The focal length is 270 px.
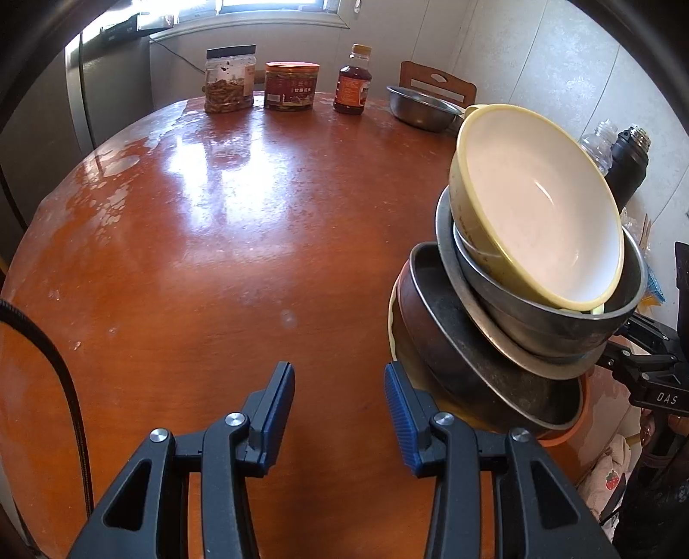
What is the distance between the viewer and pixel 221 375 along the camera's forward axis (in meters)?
0.131

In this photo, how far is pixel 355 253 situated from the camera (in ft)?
0.654

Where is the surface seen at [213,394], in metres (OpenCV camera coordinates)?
(-0.069, 0.051, 0.124)

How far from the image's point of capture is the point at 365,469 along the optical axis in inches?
4.60

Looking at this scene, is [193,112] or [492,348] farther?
[193,112]

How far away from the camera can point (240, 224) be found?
0.646 feet

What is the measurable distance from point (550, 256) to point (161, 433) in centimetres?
17.3

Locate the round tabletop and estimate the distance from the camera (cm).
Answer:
[224,240], 18.5 cm

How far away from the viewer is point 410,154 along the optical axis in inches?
13.29

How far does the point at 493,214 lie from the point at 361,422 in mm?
122

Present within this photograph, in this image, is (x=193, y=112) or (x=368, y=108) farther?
(x=368, y=108)

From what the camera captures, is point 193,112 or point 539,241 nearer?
point 539,241

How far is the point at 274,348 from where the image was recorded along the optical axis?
14.6 centimetres

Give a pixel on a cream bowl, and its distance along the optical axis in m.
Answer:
[538,206], 0.101 m

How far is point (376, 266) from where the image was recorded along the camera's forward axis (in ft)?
0.641

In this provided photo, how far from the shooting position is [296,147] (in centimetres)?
29.0

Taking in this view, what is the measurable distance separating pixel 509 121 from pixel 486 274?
86 mm

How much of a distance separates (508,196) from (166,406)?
0.206 m

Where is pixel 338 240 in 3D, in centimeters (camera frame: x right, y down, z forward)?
(-0.3, -4.7, 20.3)
